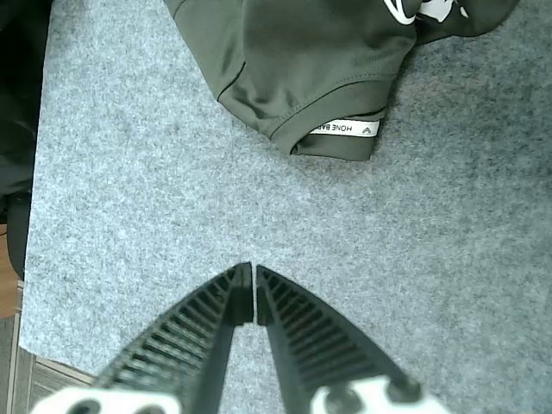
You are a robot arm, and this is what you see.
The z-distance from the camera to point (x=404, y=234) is 26.7 centimetres.
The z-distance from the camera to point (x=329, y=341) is 9.4 centimetres.
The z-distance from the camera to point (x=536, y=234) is 24.1 centimetres.
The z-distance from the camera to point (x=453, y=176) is 25.5 centimetres.
